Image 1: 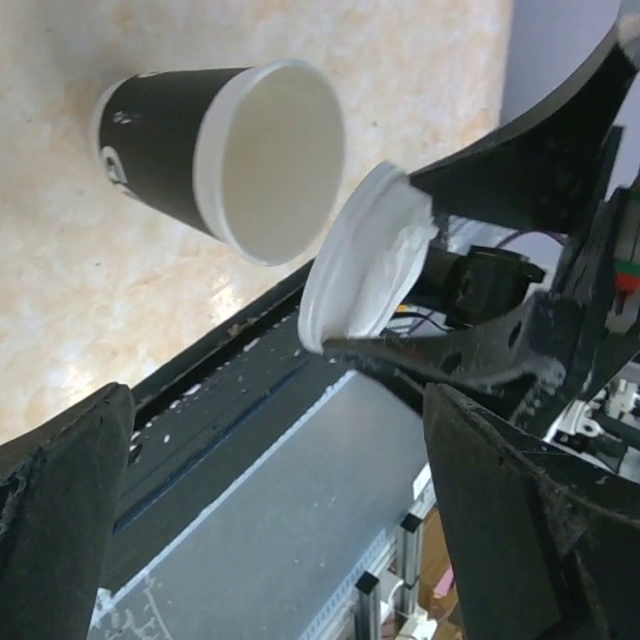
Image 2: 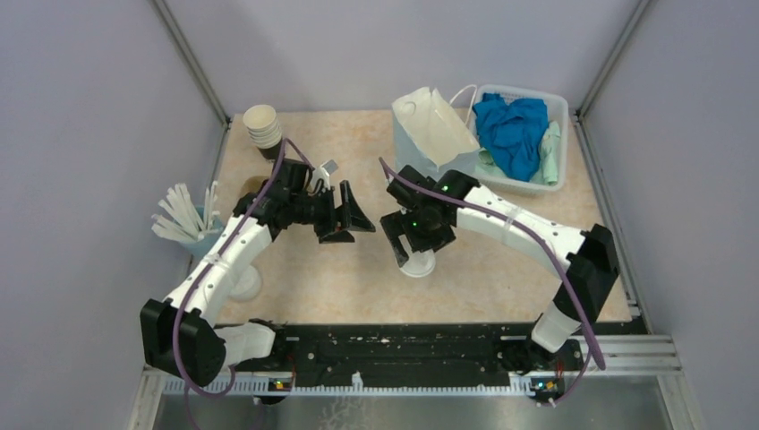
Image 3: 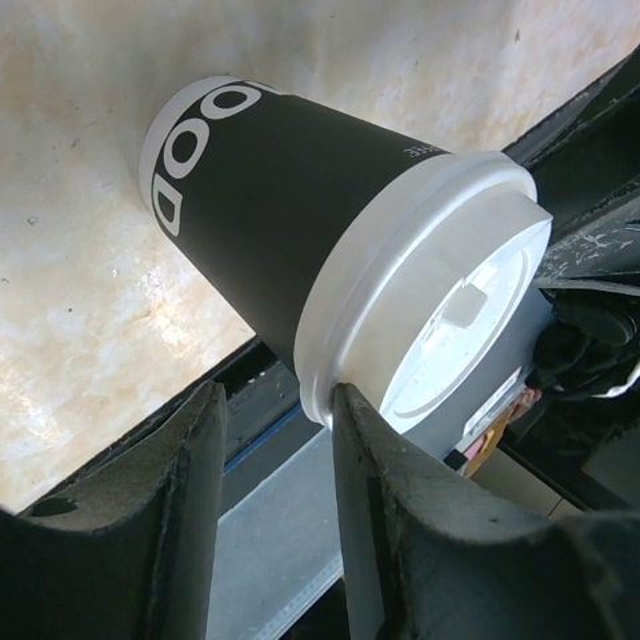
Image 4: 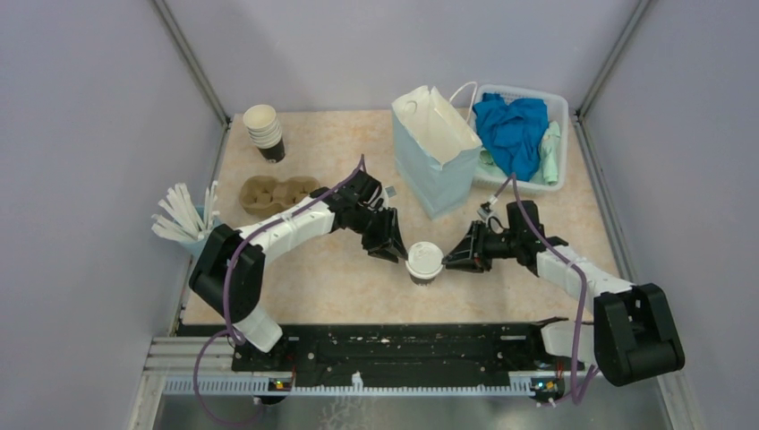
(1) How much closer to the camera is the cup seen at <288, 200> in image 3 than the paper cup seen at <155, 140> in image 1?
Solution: 0.102m.
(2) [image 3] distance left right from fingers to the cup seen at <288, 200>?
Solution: Right 0.003m.
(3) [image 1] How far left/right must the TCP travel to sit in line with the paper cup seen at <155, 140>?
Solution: Left 0.053m.
